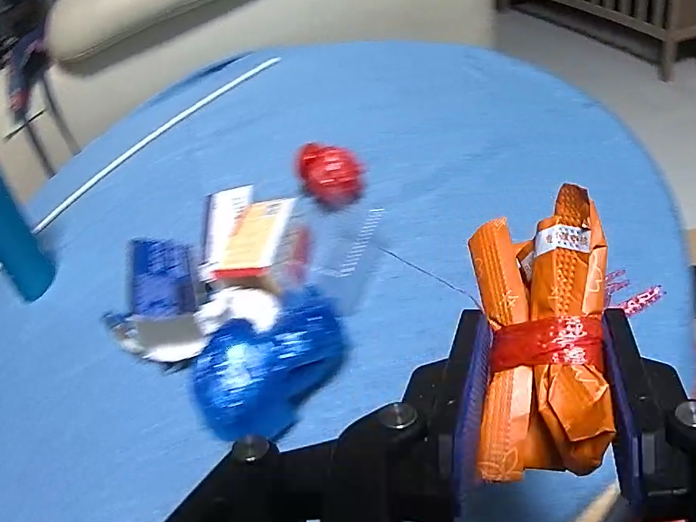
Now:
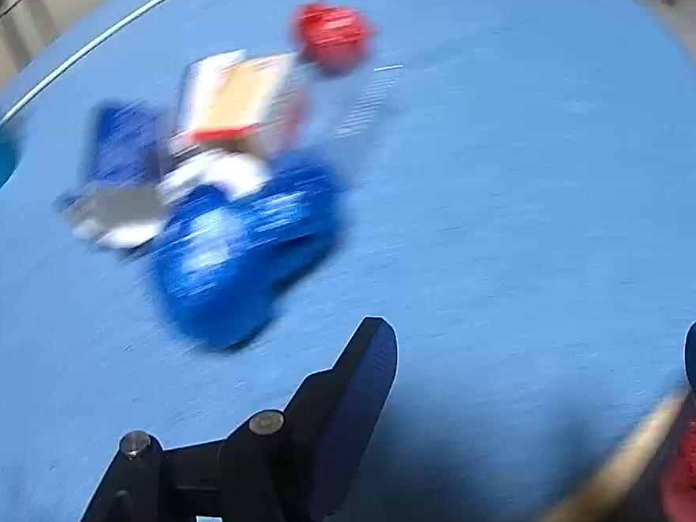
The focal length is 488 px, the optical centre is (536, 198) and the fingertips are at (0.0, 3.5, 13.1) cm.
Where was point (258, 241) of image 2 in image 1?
[279, 367]
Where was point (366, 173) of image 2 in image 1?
[365, 301]
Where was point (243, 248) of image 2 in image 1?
[268, 373]
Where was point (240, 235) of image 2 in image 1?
[263, 363]
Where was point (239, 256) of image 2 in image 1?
[261, 379]
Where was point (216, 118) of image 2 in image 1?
[236, 259]
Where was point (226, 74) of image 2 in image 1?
[241, 215]
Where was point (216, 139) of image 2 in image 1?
[237, 277]
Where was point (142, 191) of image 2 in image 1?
[181, 319]
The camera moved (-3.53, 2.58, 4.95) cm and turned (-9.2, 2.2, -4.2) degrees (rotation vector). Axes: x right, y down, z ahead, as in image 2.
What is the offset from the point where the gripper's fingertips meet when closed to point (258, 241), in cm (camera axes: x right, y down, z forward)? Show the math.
Same point in image 1: (279, 367)
Lens distortion: too large to triangulate
Estimated depth ≈ 18.2 cm
Right of the camera ≈ -11.8 cm
Down from the camera ≈ 1.8 cm
Offset = (right, down, depth) - fingertips = (-11.8, 1.8, 18.2) - (0.0, 3.5, 13.1) = (-11.8, -1.7, 5.1) cm
Would the fingertips close on that exact spot? no
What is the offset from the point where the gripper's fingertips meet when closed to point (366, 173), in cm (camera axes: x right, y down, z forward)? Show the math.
Same point in image 1: (365, 301)
Lens distortion: too large to triangulate
Estimated depth ≈ 27.8 cm
Right of the camera ≈ -10.1 cm
Down from the camera ≈ -1.5 cm
Offset = (right, down, depth) - fingertips = (-10.1, -1.5, 27.8) - (0.0, 3.5, 13.1) = (-10.1, -5.0, 14.7) cm
Would the fingertips close on that exact spot? no
